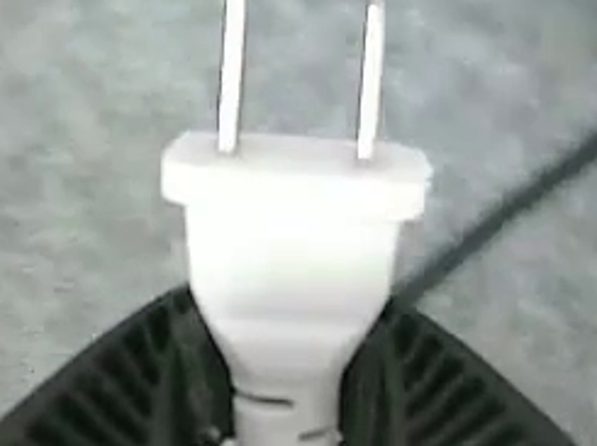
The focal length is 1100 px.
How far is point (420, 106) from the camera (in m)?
0.236
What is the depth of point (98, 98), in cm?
23.2
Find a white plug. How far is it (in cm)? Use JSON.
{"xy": [293, 218], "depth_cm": 11.3}
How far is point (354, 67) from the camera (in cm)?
23.4
